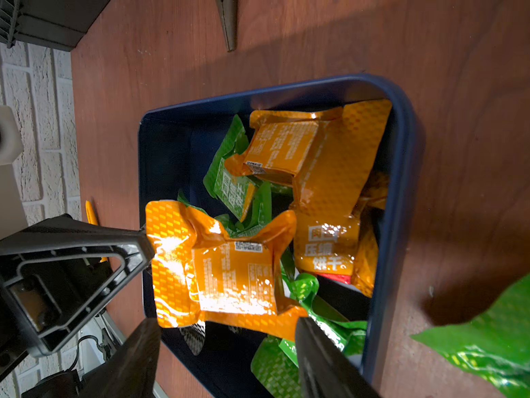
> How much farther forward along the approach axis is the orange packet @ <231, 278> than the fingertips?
2.8 cm
